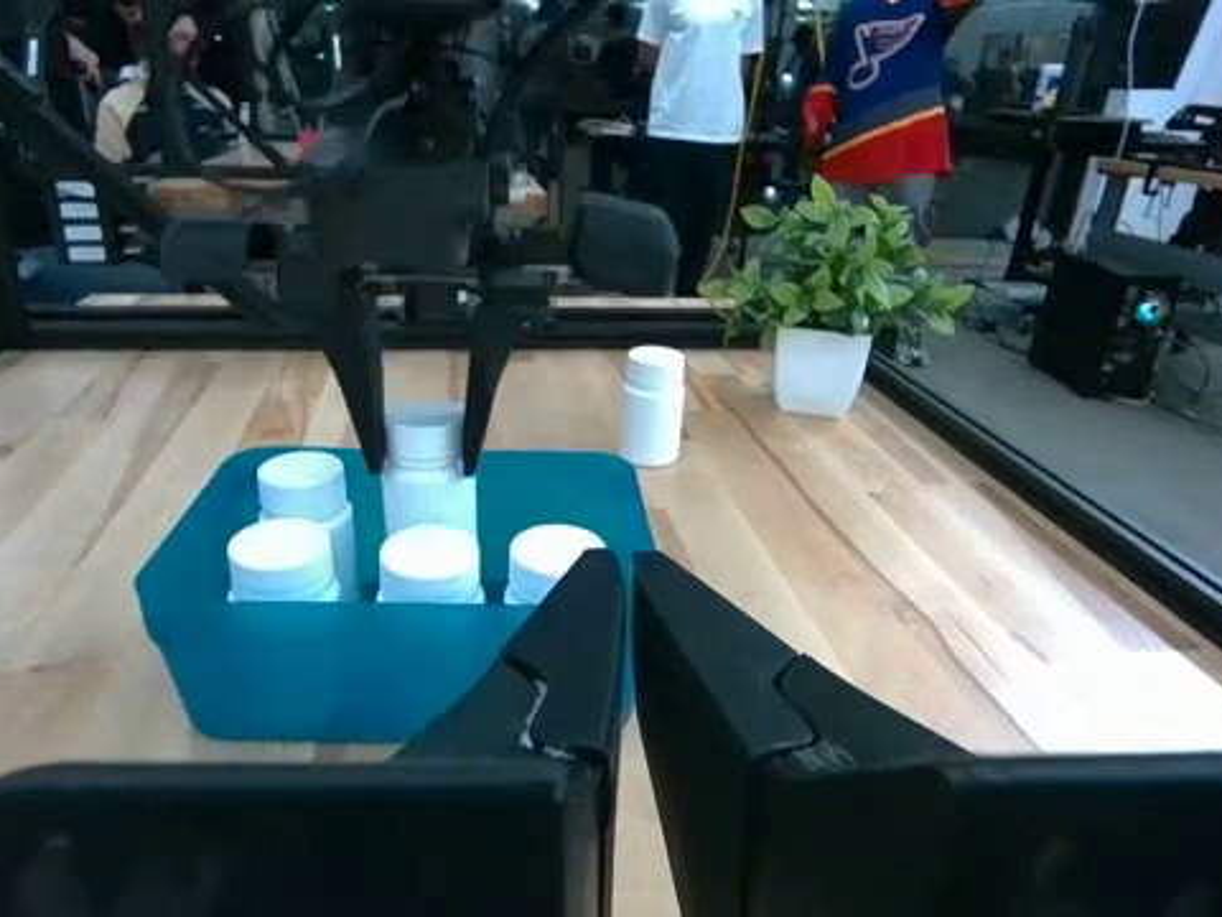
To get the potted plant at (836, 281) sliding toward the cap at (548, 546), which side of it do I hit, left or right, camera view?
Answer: right
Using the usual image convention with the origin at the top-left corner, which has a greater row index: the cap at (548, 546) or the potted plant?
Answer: the cap
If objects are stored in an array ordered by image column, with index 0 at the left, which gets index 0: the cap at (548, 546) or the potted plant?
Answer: the cap
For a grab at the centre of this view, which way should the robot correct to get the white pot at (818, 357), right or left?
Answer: right
